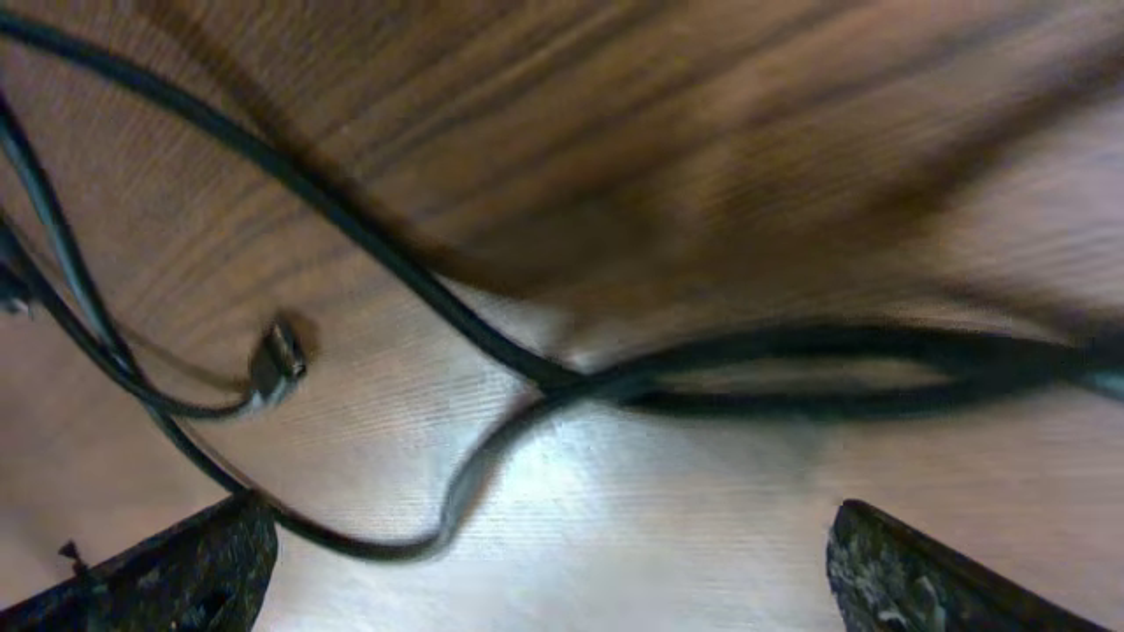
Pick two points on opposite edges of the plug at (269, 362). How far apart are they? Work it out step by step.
True size ~ 1.5 cm
Endpoints: (254, 352), (298, 382)
Size in pixels = sqrt((298 - 254)**2 + (382 - 352)**2) = 53 px
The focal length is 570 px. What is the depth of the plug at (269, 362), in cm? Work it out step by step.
Distance from the camera = focal length * true size / size in pixels = 570 * 1.5 / 53 = 16.1 cm
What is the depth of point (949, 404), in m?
0.09
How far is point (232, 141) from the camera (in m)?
0.12
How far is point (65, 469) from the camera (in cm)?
37.0
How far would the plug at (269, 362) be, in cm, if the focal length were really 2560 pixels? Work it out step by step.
Distance from the camera = focal length * true size / size in pixels = 2560 * 1.5 / 53 = 72.5 cm
